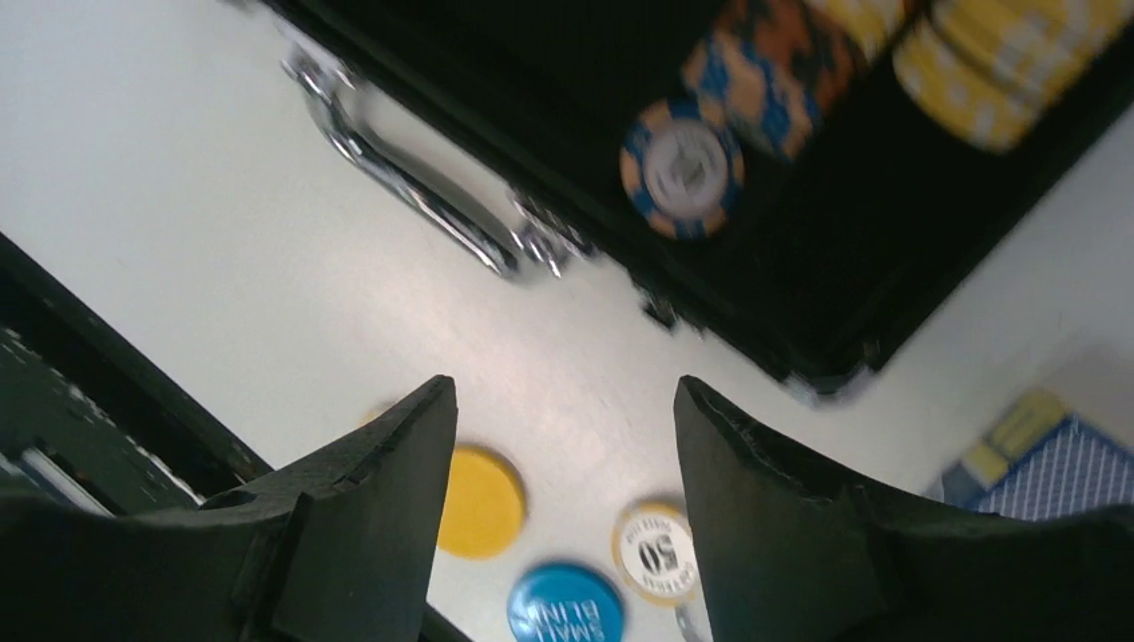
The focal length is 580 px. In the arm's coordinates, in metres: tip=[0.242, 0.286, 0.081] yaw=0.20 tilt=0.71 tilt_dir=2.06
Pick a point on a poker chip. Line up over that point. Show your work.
Poker chip: at (682, 159)
Where the gripper would land: (610, 327)
Error right in the image ≈ 0.025 m
Error up in the image ≈ 0.059 m
Image right, in the arm's axes = (cos(yaw), sin(yaw)) = (cos(0.20), sin(0.20)) = (0.980, 0.199)
Image up, in the arm's axes = (-sin(yaw), cos(yaw)) = (-0.199, 0.980)
Move = error right × image right + error up × image up = 0.025 × (0.980, 0.199) + 0.059 × (-0.199, 0.980) = (0.013, 0.063) m
Goal = tip + move = (0.242, 0.286) + (0.013, 0.063) = (0.255, 0.349) m
Distance to move = √(0.013² + 0.063²) = 0.064 m
Lined up to begin with (within 0.02 m)? 0.064 ≥ 0.02, so no
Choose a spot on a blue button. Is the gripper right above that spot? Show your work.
Blue button: at (564, 607)
Where the gripper would land: (610, 327)
Error right in the image ≈ -0.016 m
Error up in the image ≈ -0.121 m
Image right, in the arm's axes = (cos(yaw), sin(yaw)) = (cos(0.20), sin(0.20)) = (0.980, 0.199)
Image up, in the arm's axes = (-sin(yaw), cos(yaw)) = (-0.199, 0.980)
Move = error right × image right + error up × image up = -0.016 × (0.980, 0.199) + (-0.121) × (-0.199, 0.980) = (0.008, -0.122) m
Goal = tip + move = (0.242, 0.286) + (0.008, -0.122) = (0.250, 0.164) m
Distance to move = √(0.008² + (-0.122)²) = 0.122 m
Lined up (within 0.02 m)? 0.122 ≥ 0.02, so no
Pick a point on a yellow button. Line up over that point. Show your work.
Yellow button: at (482, 515)
Where the gripper would land: (610, 327)
Error right in the image ≈ -0.051 m
Error up in the image ≈ -0.082 m
Image right, in the arm's axes = (cos(yaw), sin(yaw)) = (cos(0.20), sin(0.20)) = (0.980, 0.199)
Image up, in the arm's axes = (-sin(yaw), cos(yaw)) = (-0.199, 0.980)
Move = error right × image right + error up × image up = -0.051 × (0.980, 0.199) + (-0.082) × (-0.199, 0.980) = (-0.034, -0.091) m
Goal = tip + move = (0.242, 0.286) + (-0.034, -0.091) = (0.208, 0.195) m
Distance to move = √((-0.034)² + (-0.091)²) = 0.097 m
Lined up to begin with (within 0.02 m)? 0.097 ≥ 0.02, so no
